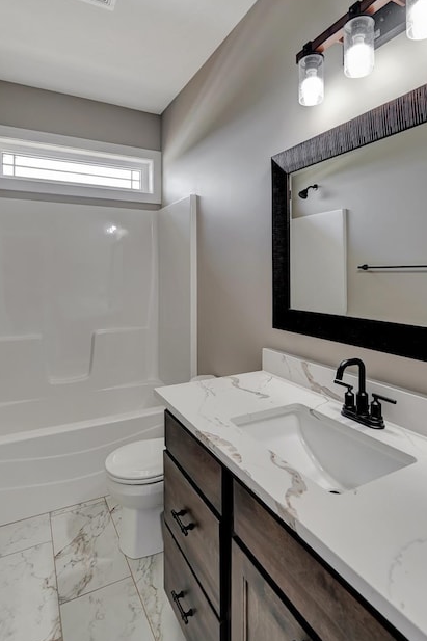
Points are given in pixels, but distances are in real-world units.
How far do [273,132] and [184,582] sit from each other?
5.67 ft

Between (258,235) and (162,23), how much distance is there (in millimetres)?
1226

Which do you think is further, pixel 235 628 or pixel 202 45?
pixel 202 45

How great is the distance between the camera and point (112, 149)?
9.31 ft

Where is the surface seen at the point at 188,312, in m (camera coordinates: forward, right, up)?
(2.50, -0.16, 0.08)

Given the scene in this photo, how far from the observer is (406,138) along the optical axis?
3.51 feet

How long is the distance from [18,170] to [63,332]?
1196mm

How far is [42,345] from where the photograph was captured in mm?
2780

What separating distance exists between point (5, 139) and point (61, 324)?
1.33 m

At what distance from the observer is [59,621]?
5.30 ft

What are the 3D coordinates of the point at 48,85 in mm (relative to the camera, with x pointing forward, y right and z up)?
(2524, -1147, 1645)

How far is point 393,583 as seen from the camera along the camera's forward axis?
2.07 ft

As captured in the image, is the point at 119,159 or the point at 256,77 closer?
the point at 256,77

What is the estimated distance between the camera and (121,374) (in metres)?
3.03

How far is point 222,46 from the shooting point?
1.97 metres

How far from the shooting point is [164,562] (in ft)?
5.20

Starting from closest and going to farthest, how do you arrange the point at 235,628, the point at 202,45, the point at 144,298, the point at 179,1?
the point at 235,628 < the point at 179,1 < the point at 202,45 < the point at 144,298

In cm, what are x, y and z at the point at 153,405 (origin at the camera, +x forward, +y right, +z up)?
(304, -45, -61)

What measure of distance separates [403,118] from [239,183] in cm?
96

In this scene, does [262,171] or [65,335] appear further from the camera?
[65,335]

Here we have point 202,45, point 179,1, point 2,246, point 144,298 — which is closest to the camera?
point 179,1

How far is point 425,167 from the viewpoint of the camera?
1.04m

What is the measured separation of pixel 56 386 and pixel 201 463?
1.95 metres
